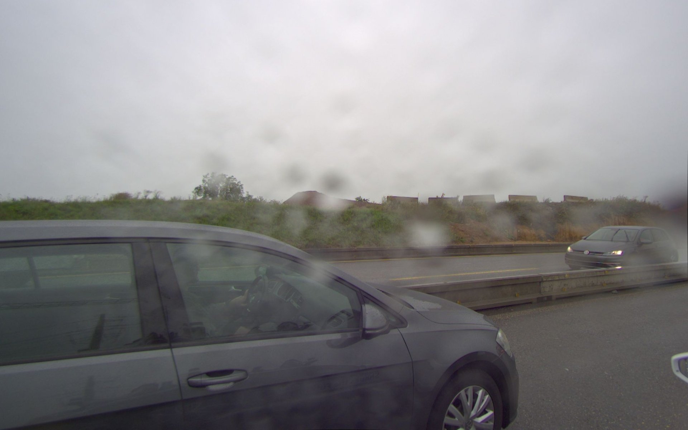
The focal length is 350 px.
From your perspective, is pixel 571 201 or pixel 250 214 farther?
pixel 571 201

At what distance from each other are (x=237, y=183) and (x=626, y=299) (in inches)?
2595

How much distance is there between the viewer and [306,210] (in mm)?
22793

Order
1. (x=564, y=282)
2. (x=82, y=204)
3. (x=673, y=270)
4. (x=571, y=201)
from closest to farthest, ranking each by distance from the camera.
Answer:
(x=564, y=282)
(x=673, y=270)
(x=82, y=204)
(x=571, y=201)

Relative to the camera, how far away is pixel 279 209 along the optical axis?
21.9m

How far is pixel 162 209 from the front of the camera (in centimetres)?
1835

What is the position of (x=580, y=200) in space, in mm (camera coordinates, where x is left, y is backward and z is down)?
(-24797, -37403, -1799)

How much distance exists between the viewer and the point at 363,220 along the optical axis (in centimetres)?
2353

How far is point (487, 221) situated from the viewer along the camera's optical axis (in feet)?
96.4

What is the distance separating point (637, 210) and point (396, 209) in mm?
29647

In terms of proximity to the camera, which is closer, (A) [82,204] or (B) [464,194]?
(A) [82,204]

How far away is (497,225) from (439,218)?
6.96 metres

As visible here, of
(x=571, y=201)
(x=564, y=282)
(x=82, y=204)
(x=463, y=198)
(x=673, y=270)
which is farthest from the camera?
(x=571, y=201)

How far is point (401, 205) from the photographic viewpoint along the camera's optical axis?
28203 millimetres

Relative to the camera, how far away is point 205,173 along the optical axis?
64387 mm

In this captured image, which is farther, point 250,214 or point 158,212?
point 250,214

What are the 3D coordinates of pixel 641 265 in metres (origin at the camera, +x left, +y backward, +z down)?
(-7.10, -8.51, 1.10)

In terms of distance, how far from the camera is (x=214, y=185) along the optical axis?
216ft

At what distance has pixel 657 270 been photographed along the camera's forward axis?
7975mm

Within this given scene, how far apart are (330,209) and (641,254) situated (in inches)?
700

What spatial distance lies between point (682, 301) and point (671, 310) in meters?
0.27

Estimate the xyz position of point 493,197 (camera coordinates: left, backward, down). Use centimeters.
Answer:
(-1532, -3679, -199)

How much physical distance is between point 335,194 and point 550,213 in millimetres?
22287
